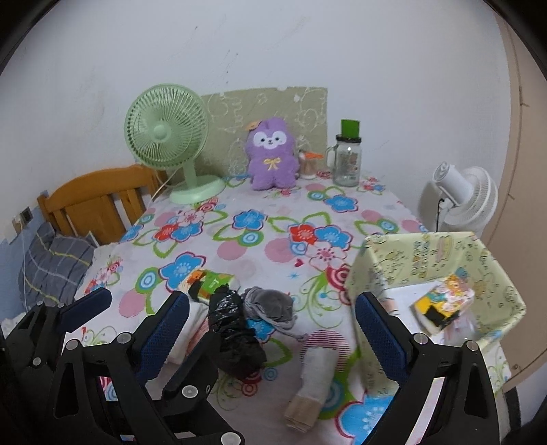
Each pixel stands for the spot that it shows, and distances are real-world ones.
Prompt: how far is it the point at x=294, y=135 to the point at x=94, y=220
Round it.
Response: 0.93 m

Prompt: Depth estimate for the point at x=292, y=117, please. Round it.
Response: 0.57 m

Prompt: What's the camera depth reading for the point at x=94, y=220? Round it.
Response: 0.72 m

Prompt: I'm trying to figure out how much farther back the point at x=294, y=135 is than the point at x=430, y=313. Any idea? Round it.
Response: 0.42 m

